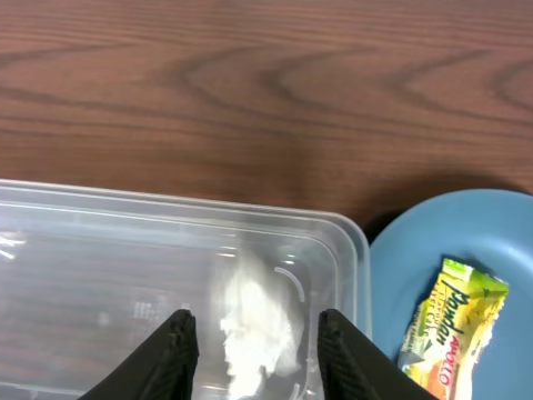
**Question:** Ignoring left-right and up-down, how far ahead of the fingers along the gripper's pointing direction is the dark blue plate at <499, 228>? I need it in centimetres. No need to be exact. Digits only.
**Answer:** 15

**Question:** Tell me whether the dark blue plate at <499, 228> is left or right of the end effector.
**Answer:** right

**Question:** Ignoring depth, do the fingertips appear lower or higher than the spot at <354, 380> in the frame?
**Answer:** higher

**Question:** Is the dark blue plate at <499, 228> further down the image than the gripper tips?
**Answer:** no

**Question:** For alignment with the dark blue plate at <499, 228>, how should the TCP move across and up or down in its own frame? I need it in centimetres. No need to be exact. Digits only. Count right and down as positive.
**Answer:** 18, 6

